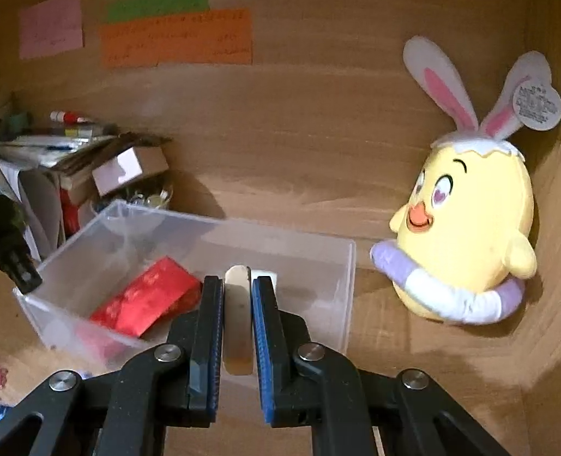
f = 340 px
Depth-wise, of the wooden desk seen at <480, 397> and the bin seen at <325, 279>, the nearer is the wooden desk.
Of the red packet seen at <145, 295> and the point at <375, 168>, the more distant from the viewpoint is the point at <375, 168>.
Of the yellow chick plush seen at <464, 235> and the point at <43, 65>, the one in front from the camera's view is the yellow chick plush seen at <464, 235>.
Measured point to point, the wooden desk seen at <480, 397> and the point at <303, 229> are 30.1 cm apart.
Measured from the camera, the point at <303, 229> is 44.6 cm away.
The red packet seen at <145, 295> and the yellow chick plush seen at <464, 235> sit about 29.0 cm from each other.
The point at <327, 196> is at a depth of 41.7 cm.
